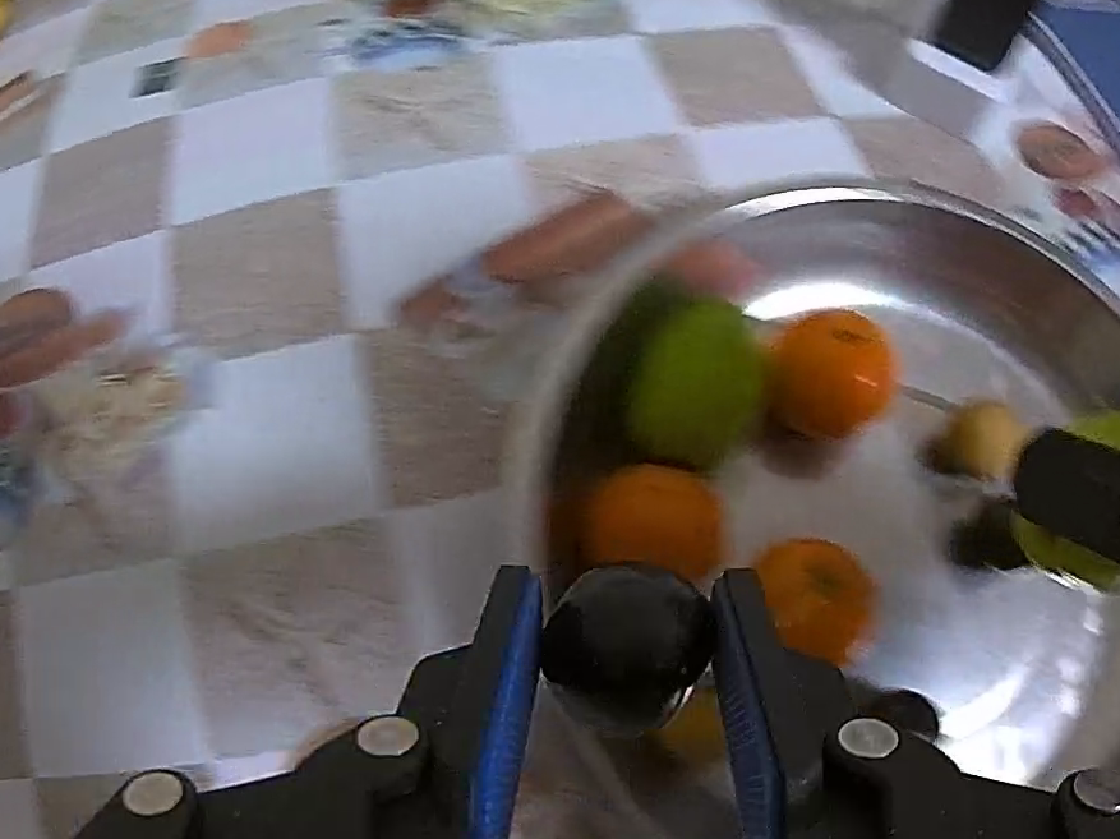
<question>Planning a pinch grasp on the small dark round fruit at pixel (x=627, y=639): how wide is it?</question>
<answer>roughly 2.3 cm</answer>
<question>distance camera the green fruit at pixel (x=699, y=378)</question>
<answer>roughly 20.8 cm</answer>
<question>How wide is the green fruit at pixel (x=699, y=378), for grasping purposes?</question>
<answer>roughly 3.6 cm</answer>
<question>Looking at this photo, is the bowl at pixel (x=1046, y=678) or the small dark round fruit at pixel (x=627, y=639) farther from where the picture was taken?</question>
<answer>the bowl</answer>
